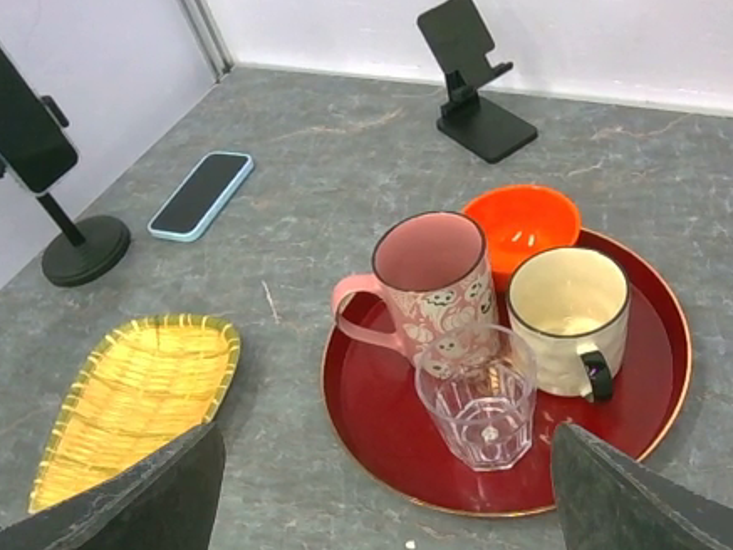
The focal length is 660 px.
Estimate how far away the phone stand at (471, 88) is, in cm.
69.2
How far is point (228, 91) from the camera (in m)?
0.985
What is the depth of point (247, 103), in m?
0.946
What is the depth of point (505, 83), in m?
0.827
